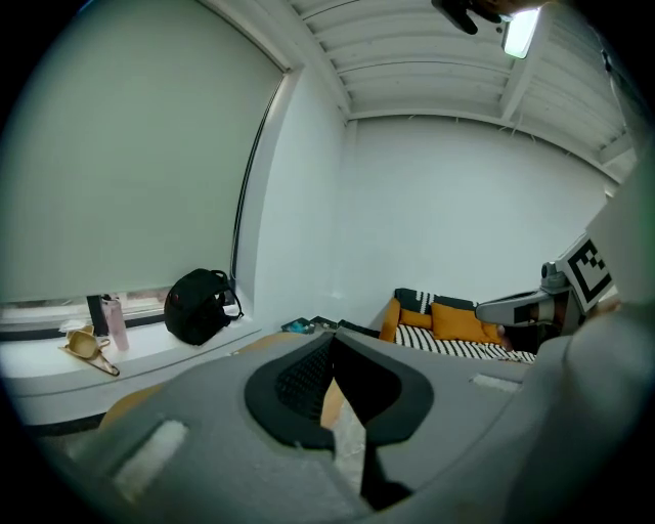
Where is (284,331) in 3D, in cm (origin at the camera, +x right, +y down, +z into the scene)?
(-36.0, 57.3, 114.1)

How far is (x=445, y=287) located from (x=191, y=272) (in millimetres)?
2055

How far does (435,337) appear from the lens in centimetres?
101.0

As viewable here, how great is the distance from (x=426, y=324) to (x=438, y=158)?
1710mm

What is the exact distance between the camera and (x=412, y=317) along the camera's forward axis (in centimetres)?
125.1

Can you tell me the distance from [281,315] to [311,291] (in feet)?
1.443

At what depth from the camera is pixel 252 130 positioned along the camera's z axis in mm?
885

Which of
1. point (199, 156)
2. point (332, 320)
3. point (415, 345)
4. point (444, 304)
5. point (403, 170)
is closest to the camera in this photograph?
point (199, 156)

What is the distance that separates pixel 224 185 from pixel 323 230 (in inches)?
39.33

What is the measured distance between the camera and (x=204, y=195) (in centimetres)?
75.0

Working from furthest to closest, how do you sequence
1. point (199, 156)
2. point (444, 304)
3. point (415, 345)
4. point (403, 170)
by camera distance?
1. point (403, 170)
2. point (444, 304)
3. point (415, 345)
4. point (199, 156)

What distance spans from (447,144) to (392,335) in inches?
79.25

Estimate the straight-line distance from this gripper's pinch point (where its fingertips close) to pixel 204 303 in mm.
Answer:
810

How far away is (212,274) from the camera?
30.36 inches

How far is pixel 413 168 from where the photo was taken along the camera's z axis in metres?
1.417

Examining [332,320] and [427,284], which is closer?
[427,284]

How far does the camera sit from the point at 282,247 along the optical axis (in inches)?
44.29

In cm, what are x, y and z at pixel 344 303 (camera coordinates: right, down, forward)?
(17.9, 52.8, 180.2)

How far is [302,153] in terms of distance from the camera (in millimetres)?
1101

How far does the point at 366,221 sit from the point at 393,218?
0.290 metres

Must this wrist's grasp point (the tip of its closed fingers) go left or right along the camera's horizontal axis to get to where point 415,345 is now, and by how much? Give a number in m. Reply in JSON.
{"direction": "right", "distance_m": 0.598}

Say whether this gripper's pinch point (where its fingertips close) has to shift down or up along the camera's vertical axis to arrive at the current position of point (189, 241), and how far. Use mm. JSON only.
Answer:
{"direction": "up", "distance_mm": 162}

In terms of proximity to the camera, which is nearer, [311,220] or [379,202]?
[311,220]

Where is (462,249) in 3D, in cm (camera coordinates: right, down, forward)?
(131.3, -10.0, 125.6)

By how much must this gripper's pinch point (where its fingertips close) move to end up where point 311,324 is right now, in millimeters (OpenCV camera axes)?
(-162, 518, 1170)

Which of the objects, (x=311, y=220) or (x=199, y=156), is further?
(x=311, y=220)

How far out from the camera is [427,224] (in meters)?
1.401
